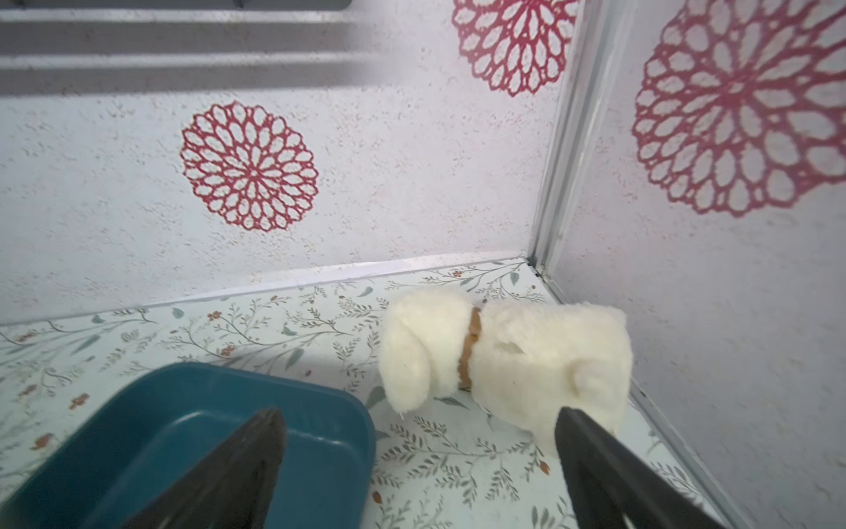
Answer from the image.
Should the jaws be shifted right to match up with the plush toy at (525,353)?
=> yes
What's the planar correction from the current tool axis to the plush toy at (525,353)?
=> It's 8.2 cm right and 7.8 cm down in the gripper's frame.
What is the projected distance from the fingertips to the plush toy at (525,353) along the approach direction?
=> I'd say 11.6 cm.
